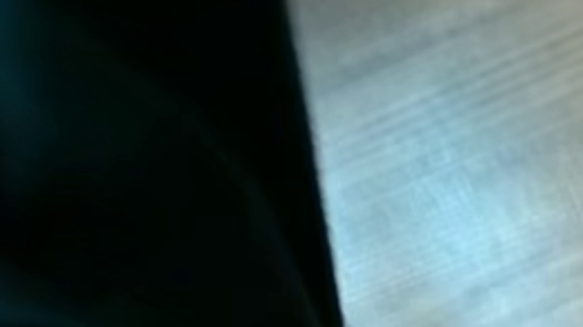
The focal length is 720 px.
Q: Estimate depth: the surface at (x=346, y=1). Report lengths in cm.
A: ~20 cm
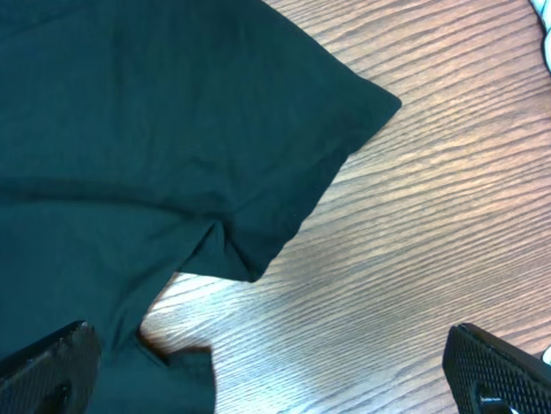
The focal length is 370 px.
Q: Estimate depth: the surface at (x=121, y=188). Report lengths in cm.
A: ~31 cm
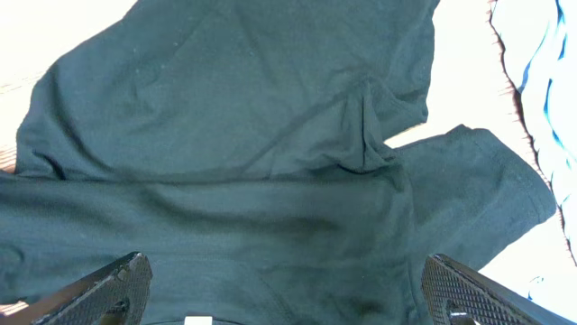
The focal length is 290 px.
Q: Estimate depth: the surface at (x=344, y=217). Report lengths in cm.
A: ~31 cm
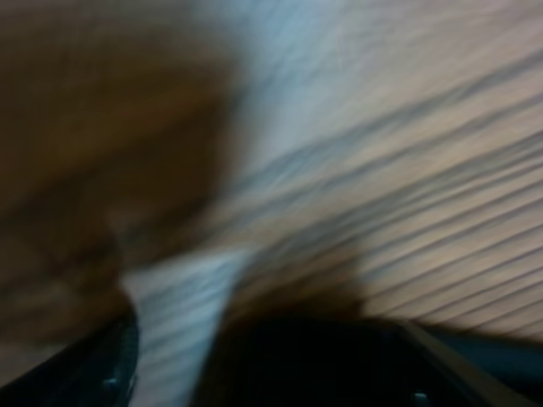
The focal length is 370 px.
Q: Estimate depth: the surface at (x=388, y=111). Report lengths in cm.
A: ~10 cm
